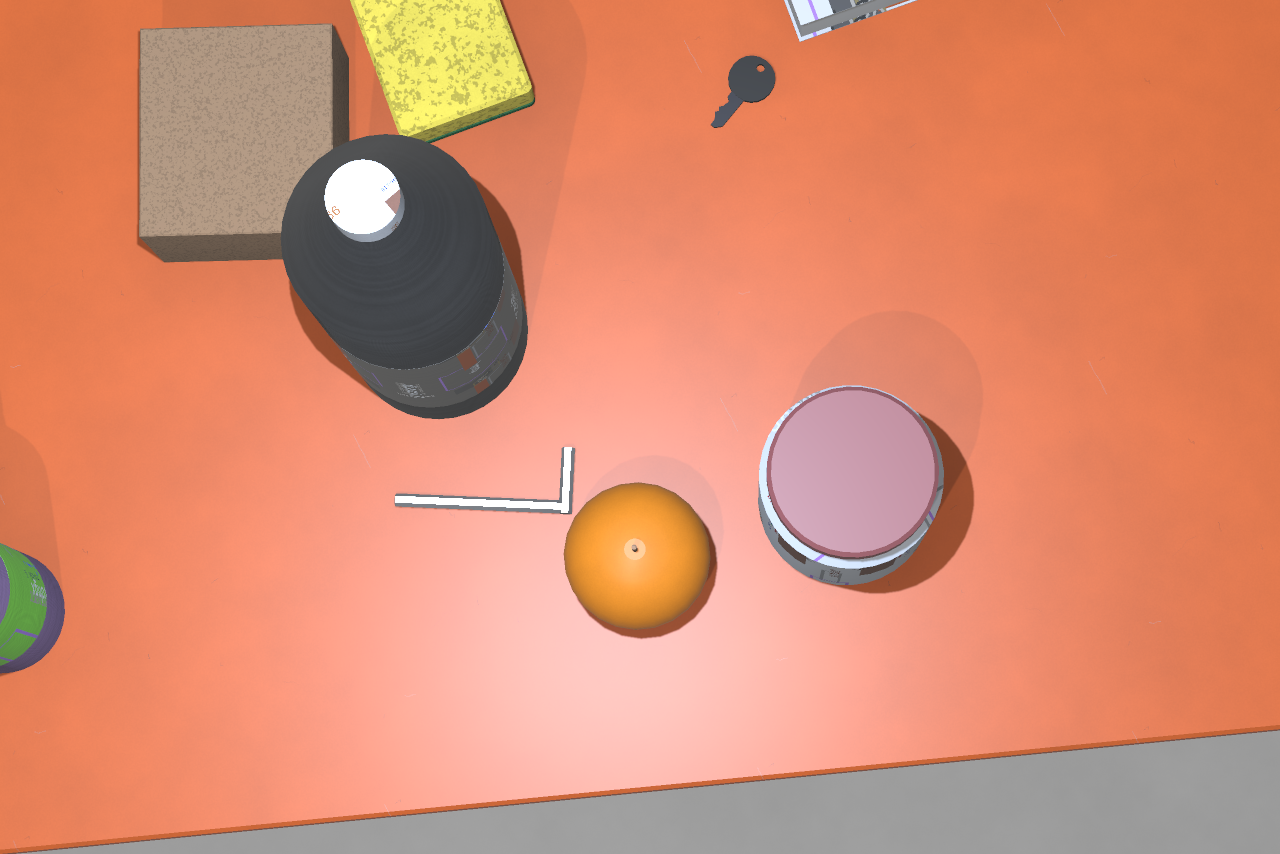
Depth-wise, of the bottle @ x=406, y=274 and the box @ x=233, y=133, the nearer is the bottle.
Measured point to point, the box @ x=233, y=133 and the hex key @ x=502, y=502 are 0.22 m apart.
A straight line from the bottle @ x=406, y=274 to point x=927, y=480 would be 0.28 m long.
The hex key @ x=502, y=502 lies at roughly 1.51 m from the camera.
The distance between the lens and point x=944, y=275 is 1.53 m.
